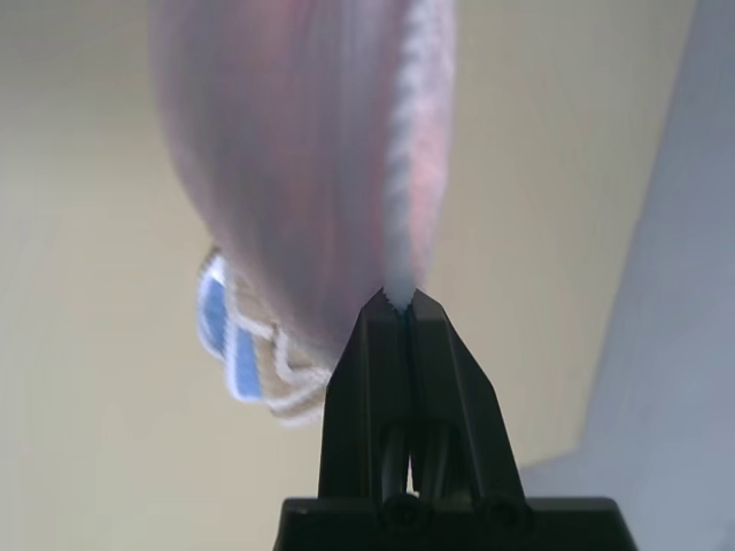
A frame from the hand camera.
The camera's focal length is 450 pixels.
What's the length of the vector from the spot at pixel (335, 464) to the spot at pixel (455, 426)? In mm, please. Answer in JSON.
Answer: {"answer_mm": 22}
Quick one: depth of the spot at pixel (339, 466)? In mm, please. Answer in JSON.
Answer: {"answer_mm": 74}
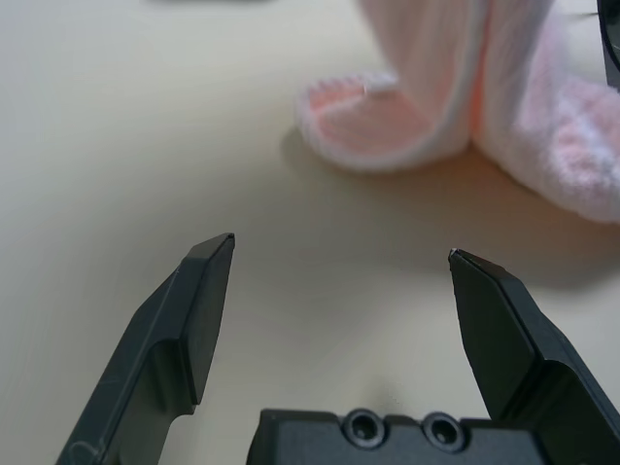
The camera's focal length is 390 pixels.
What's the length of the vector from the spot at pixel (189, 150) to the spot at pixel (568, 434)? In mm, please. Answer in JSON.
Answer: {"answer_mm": 238}
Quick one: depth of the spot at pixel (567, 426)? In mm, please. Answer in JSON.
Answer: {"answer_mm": 75}
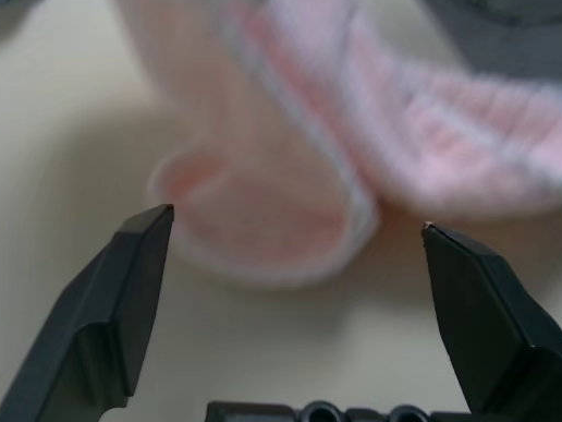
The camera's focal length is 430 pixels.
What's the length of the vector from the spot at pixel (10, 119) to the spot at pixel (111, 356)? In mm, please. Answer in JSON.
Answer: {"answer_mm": 228}
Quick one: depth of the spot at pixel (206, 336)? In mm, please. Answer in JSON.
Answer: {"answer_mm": 178}
